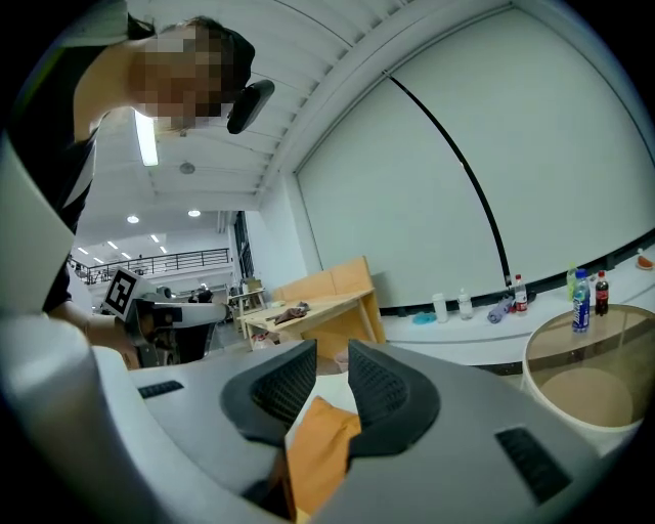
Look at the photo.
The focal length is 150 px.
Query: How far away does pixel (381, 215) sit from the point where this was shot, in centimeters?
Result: 124.3 centimeters
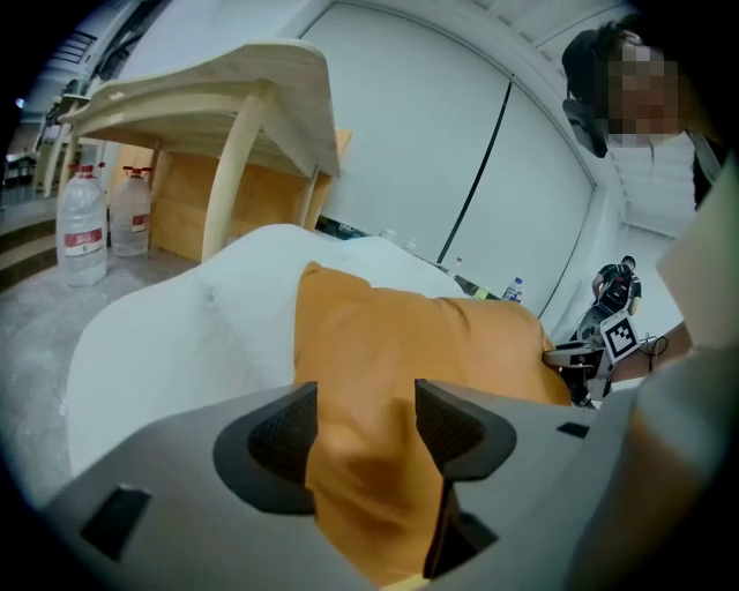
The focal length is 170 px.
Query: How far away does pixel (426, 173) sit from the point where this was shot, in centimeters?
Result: 101.3 centimeters
